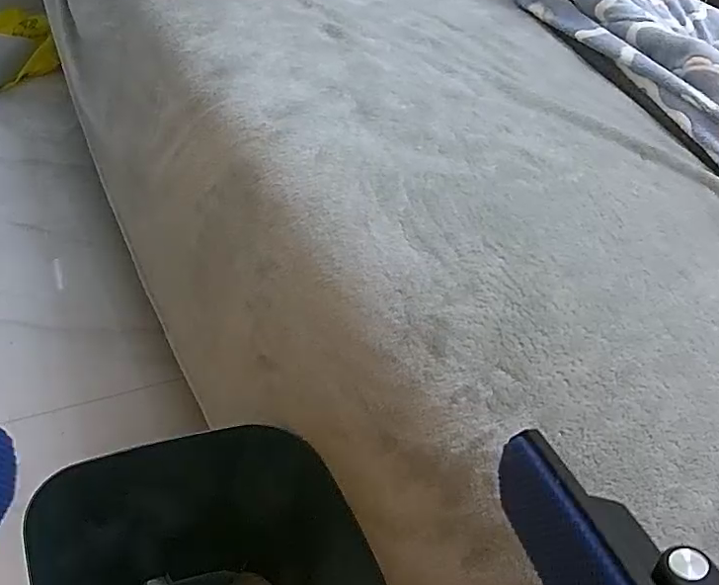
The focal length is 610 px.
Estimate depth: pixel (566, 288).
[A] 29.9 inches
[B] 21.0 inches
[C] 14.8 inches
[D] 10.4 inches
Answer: [C] 14.8 inches
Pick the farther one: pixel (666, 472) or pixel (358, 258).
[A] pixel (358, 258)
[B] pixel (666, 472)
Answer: [A] pixel (358, 258)
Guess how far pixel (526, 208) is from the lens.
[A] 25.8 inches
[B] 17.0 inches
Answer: [B] 17.0 inches
